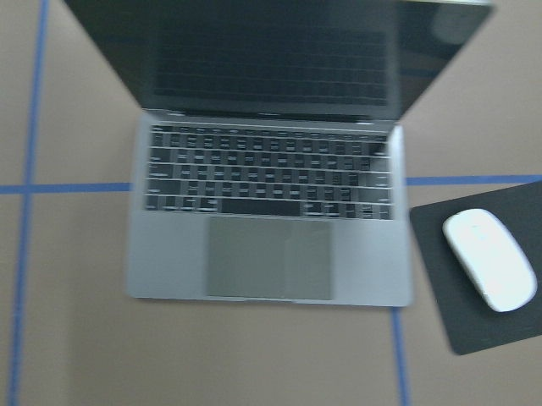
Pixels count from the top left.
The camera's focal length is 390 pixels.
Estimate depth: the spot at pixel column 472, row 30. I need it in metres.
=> approx. 0.286 meters
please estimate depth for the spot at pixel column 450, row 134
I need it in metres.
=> approx. 0.470 meters
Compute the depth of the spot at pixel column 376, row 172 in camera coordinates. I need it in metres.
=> approx. 0.450 meters
